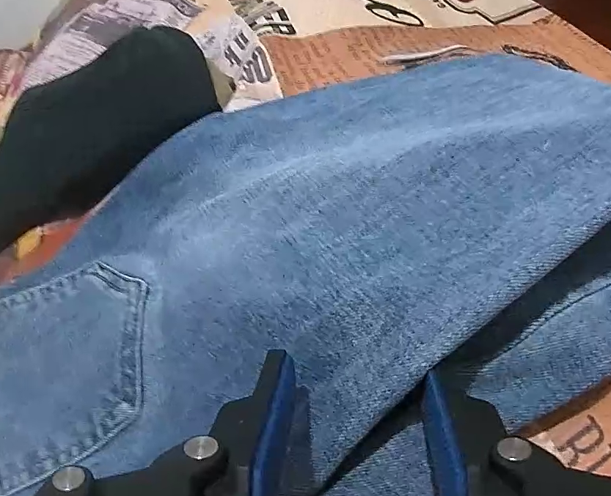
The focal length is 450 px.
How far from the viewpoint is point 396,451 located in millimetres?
120

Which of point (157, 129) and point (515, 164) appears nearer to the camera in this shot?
point (515, 164)

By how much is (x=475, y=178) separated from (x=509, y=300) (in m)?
0.05

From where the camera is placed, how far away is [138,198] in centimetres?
22.6

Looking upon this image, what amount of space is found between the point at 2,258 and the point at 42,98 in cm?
19.4

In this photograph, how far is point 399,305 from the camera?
0.13 m

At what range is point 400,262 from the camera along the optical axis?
0.14 m

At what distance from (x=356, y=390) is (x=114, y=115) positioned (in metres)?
0.34

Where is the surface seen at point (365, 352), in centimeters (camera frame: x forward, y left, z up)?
(12.5, -1.7, -3.0)

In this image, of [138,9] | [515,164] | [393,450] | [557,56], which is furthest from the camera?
[138,9]

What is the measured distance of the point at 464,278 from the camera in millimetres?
127

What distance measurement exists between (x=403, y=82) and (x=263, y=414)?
7.94 inches

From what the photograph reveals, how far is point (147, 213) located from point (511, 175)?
0.17 metres

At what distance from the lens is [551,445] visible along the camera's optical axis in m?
0.12

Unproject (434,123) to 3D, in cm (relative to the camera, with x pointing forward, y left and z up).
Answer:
(19.5, -5.8, 5.7)

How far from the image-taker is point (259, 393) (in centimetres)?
10.1

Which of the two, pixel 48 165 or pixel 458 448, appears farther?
pixel 48 165

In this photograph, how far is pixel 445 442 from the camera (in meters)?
0.08

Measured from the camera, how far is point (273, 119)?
0.766 feet

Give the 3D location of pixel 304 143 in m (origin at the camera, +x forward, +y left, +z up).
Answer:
(0.214, 0.001, 0.050)

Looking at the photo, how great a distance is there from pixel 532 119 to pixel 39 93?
1.603 ft

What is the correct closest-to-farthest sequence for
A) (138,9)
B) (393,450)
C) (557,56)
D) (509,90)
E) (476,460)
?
(476,460), (393,450), (509,90), (557,56), (138,9)

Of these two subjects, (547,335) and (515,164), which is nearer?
(547,335)
